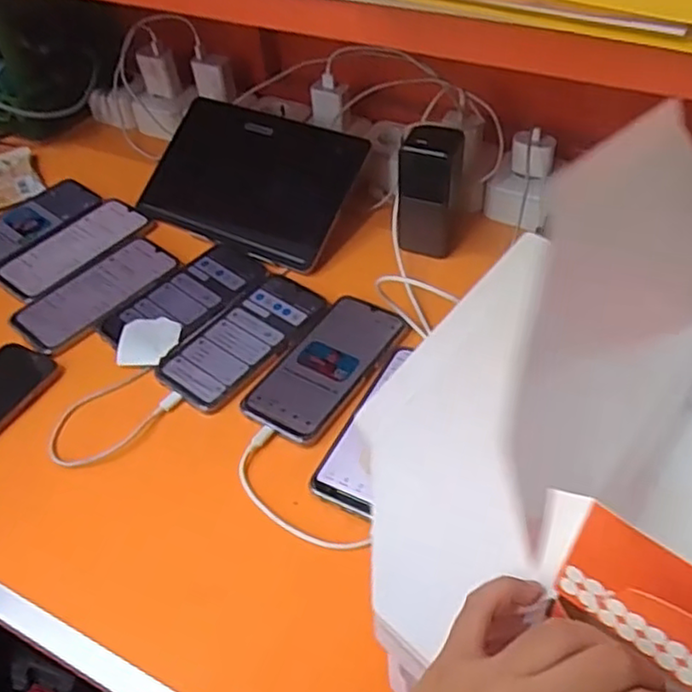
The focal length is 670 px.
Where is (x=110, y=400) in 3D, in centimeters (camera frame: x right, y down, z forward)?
(-21.6, 5.0, 61.7)

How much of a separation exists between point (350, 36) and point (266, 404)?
0.996ft

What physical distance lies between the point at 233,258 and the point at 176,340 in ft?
0.41

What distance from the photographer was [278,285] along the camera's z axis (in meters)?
0.69

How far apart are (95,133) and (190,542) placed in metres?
0.57

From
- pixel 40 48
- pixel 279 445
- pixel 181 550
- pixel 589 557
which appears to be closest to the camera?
pixel 589 557

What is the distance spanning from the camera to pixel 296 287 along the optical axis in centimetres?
69.1

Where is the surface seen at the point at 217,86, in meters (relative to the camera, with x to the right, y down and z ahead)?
(-0.157, -0.318, 0.826)

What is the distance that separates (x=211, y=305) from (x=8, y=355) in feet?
0.64

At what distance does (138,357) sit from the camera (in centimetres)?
63.1

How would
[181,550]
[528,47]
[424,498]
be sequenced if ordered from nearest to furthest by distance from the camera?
[424,498] → [528,47] → [181,550]

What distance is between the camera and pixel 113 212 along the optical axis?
30.74 inches

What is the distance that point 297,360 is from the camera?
62.2 centimetres

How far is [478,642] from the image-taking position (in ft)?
0.92

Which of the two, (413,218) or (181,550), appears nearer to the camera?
(181,550)

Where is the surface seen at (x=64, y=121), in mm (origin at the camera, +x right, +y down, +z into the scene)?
(-379, -302, 907)

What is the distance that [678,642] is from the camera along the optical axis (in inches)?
10.44

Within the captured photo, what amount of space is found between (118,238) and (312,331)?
272 millimetres

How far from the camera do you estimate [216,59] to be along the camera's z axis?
0.83 m

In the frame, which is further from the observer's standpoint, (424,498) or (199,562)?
(199,562)

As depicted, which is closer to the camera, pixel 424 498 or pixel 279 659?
pixel 424 498

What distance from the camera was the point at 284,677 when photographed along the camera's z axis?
2.299ft

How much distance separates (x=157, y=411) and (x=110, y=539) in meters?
0.13
